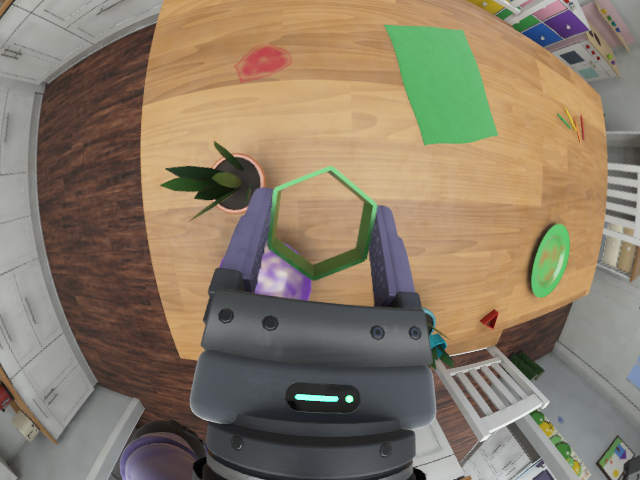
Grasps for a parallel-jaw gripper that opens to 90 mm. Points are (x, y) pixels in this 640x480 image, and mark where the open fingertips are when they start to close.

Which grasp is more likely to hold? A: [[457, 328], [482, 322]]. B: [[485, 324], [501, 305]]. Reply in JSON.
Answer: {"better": "B", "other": "slips"}

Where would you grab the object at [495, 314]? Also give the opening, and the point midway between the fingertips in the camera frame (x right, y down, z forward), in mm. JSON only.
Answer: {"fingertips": [[478, 328], [499, 305]], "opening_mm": 80, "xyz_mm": [428, 195, 485]}

